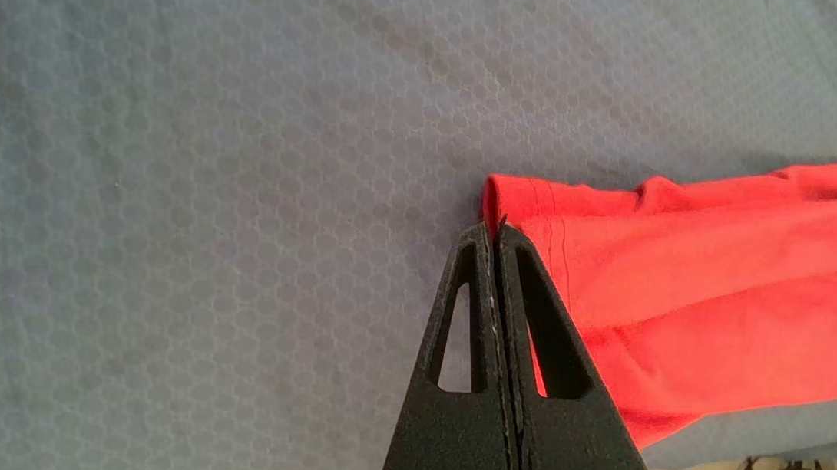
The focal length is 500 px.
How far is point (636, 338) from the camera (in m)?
0.22
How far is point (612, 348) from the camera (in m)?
0.21
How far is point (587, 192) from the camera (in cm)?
20.9
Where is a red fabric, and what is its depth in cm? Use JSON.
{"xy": [741, 307], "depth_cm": 26.3}
